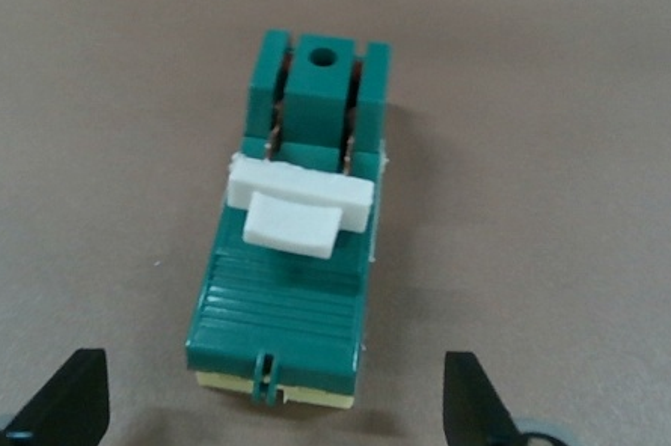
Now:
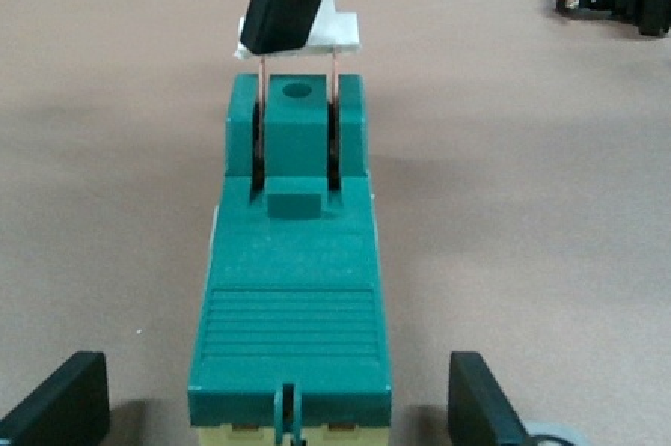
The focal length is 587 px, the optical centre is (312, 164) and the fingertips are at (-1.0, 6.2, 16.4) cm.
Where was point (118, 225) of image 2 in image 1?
[149, 152]
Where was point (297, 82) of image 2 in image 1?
[326, 46]
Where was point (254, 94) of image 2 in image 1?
[280, 57]
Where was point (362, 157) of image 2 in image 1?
[376, 135]
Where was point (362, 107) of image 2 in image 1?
[385, 83]
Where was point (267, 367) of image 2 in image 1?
[253, 336]
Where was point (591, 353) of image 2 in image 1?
[591, 336]
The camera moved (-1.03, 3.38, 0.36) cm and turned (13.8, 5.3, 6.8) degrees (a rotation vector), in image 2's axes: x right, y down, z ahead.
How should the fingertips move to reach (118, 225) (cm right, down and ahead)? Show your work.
Match in image 1: (149, 152)
Lens distortion: small
With the camera's turn undone = (149, 152) rotated by (-13.8, -5.3, -6.8) degrees = (91, 321)
Shift in y = 321 − 225 = 96 px
Pixels from centre = 321 − 164 = 157 px
Depth = (focal length × move down − pixels from centre × move ahead) / shift = (587 × 3.38 − 157 × 0.36) / 96 = (1984.06 − 56.52) / 96 = 1927.54 / 96 = 20.1 cm
Right of the camera = (x − centre x) × depth / focal length = (118 − 312) × 20.1 / 587 = -6.6 cm
Down from the camera = (y − centre y) × depth / focal length = (225 − 164) × 20.1 / 587 = 2.1 cm
Offset = (right, down, depth) − fingertips = (-6.6, 2.1, 20.1) − (-1.0, 6.2, 16.4) = (-5.6, -4.1, 3.7) cm
Between the fingers? no
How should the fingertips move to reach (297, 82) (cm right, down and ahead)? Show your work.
Match in image 1: (326, 46)
Lens distortion: small
With the camera's turn undone = (326, 46) rotated by (-13.8, -5.3, -6.8) degrees = (266, 191)
Shift in y = 191 − 82 = 109 px
Pixels from centre = 191 − 164 = 27 px
Depth = (focal length × move down − pixels from centre × move ahead) / shift = (587 × 3.38 − 27 × 0.36) / 109 = (1984.06 − 9.72) / 109 = 1974.34 / 109 = 18.1 cm
Right of the camera = (x − centre x) × depth / focal length = (297 − 312) × 18.1 / 587 = -0.5 cm
Down from the camera = (y − centre y) × depth / focal length = (82 − 164) × 18.1 / 587 = -2.5 cm
Offset = (right, down, depth) − fingertips = (-0.5, -2.5, 18.1) − (-1.0, 6.2, 16.4) = (0.5, -8.7, 1.7) cm
Between the fingers? no
